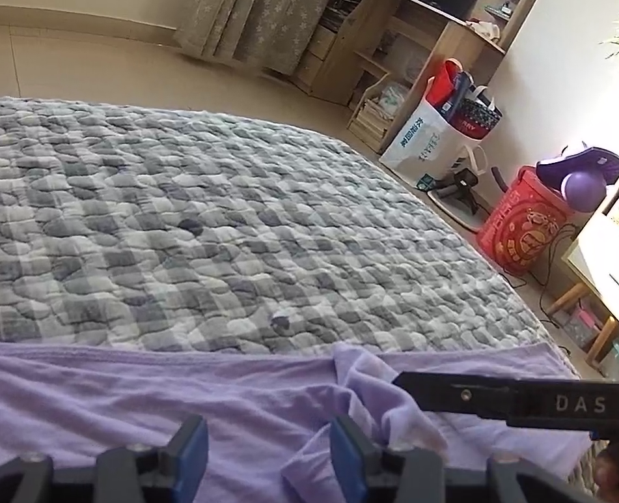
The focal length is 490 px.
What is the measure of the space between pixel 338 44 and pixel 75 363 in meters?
2.446

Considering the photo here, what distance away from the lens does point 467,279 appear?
438 mm

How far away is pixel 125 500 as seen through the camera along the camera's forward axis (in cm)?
7.1

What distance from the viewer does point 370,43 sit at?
95.87 inches

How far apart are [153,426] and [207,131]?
1.024 feet

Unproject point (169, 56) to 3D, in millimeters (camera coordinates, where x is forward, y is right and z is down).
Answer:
(2036, -613, -904)

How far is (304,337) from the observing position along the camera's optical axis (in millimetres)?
261

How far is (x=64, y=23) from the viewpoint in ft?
5.955

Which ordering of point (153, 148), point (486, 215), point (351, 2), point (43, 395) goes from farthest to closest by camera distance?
point (351, 2) > point (486, 215) > point (153, 148) > point (43, 395)

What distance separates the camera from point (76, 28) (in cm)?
186.4

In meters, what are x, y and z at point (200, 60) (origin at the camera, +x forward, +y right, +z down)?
(2.150, -0.496, -0.914)

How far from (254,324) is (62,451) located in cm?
12.5

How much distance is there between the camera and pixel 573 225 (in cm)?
162.3

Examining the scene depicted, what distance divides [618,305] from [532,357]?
1318 millimetres

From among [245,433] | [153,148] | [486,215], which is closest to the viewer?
[245,433]

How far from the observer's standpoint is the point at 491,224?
1769 millimetres

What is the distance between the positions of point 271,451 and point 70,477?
11.7 centimetres

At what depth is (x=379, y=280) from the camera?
0.351 metres

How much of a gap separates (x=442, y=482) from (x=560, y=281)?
1.837 metres

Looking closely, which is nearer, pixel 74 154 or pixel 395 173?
pixel 74 154

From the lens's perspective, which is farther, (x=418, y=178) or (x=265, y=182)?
(x=418, y=178)

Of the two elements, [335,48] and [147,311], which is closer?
[147,311]

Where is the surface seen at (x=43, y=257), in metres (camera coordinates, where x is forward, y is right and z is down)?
(0.222, -0.134, 0.000)
